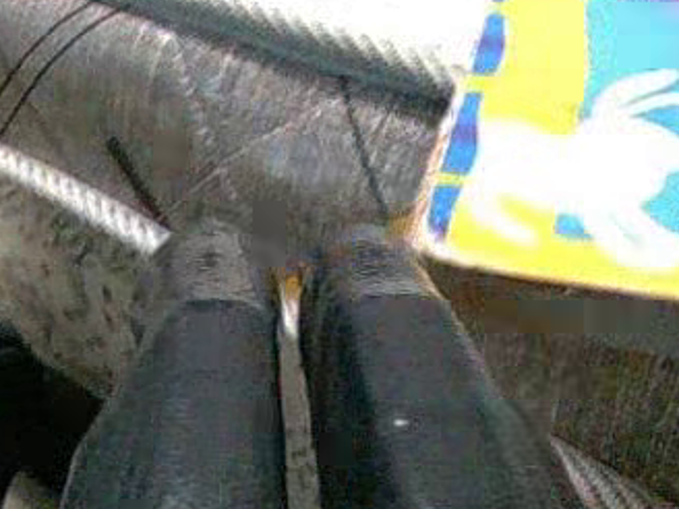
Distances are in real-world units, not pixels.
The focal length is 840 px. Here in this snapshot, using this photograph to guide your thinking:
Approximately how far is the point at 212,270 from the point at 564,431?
0.11 meters

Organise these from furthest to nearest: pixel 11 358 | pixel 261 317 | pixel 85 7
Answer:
pixel 11 358
pixel 85 7
pixel 261 317

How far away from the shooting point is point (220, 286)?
81 millimetres

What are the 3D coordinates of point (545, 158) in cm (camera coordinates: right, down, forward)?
(3.2, -1.5, 13.8)

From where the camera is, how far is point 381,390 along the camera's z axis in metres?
0.07

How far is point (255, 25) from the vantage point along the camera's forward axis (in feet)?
0.67

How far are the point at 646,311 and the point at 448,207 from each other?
3.1 cm

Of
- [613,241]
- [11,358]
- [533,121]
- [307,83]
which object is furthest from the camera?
[11,358]

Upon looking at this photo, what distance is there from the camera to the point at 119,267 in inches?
10.79

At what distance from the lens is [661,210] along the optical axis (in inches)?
4.97

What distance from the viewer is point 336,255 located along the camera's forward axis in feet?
0.34

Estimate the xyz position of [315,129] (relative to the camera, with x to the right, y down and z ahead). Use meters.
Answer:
(-0.006, -0.029, 0.196)

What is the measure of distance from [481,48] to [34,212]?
0.19 meters

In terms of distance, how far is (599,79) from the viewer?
0.503ft

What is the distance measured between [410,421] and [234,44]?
0.529 ft

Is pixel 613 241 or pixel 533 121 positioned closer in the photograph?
pixel 613 241

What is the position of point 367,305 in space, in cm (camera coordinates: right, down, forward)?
(0.3, 0.5, 8.1)

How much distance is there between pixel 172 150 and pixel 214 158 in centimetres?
1.6

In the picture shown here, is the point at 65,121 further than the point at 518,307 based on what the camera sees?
Yes

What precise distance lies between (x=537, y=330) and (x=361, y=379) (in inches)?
2.37

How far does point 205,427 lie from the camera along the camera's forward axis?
0.204ft

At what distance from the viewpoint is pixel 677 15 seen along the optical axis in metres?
0.17
